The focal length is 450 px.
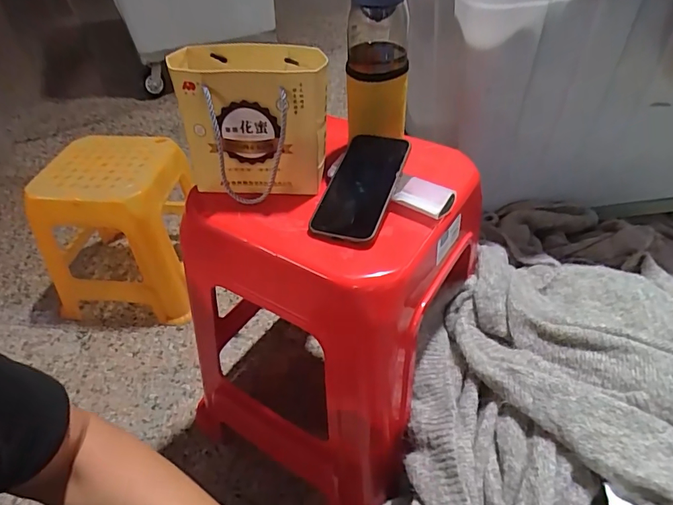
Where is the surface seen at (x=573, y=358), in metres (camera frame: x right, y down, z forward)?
(0.290, 0.130, 0.556)

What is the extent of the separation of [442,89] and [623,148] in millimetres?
362

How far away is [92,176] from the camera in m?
0.864

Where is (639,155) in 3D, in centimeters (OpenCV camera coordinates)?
(58.7, -18.8, 88.6)

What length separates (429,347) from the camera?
0.648m

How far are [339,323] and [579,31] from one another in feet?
1.913

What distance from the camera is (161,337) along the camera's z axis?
0.974m

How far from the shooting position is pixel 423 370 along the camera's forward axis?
0.639 m

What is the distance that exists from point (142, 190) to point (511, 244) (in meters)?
0.706

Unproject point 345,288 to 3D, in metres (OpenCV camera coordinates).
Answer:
(0.009, 0.037, 0.452)

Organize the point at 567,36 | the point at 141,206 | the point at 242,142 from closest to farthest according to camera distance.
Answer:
the point at 242,142, the point at 567,36, the point at 141,206

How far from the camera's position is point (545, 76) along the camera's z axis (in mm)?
760

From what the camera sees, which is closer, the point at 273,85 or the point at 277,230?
the point at 273,85

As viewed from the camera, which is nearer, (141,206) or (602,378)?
(602,378)

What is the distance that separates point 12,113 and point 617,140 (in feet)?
6.124

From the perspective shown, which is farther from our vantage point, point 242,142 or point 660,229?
point 660,229

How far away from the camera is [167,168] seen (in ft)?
2.953

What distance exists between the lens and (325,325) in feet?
1.632

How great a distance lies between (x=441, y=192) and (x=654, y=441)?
1.149 feet

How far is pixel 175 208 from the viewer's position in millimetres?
1129

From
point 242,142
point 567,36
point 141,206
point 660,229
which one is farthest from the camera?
point 660,229

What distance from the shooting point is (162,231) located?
2.886 feet

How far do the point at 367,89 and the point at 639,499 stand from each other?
1.748 feet
